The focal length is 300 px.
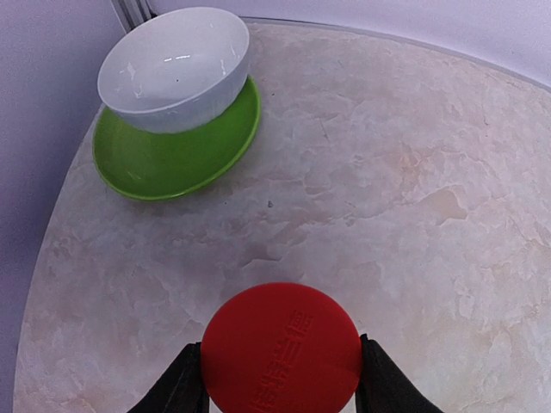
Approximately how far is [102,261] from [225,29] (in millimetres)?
208

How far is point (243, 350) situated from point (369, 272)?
0.451 feet

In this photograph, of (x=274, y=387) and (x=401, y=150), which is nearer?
(x=274, y=387)

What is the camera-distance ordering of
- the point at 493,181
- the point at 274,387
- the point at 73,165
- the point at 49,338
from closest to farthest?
1. the point at 274,387
2. the point at 49,338
3. the point at 493,181
4. the point at 73,165

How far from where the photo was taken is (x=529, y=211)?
207 millimetres

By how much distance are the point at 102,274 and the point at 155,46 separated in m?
0.193

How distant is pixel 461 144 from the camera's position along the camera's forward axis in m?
0.233

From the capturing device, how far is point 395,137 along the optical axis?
0.238 metres

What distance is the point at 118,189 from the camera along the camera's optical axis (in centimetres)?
21.3

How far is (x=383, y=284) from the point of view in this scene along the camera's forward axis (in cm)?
19.6

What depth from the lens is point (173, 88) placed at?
0.241m

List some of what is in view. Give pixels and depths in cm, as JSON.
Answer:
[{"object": "white bowl", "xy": [172, 64], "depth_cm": 23.7}]

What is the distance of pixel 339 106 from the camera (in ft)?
0.825

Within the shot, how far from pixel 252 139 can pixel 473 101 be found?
0.225m

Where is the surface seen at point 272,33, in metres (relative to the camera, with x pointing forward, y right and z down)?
(0.293, -0.004, -0.188)

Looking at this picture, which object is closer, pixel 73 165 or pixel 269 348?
pixel 269 348

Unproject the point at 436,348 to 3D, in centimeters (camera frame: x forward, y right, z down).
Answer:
(17.6, 11.2, 9.8)

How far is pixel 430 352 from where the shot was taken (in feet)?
0.576
